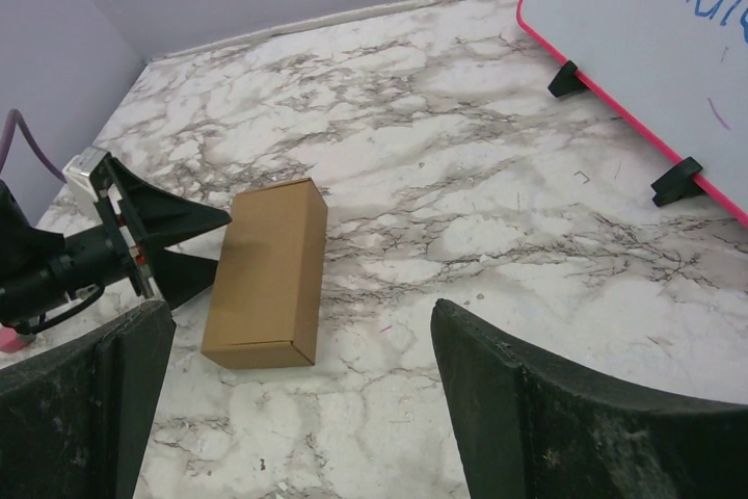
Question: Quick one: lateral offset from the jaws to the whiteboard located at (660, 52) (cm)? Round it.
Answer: Should be 28 centimeters right.

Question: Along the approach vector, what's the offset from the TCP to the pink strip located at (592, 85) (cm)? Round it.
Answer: The pink strip located at (592, 85) is 30 centimeters ahead.

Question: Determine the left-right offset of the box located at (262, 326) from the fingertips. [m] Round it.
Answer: 0.04 meters left, more or less.

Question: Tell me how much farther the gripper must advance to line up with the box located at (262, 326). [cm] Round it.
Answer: 12 centimeters ahead.

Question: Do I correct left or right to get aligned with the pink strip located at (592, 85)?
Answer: My answer: right.

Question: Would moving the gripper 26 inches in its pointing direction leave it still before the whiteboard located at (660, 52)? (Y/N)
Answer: N

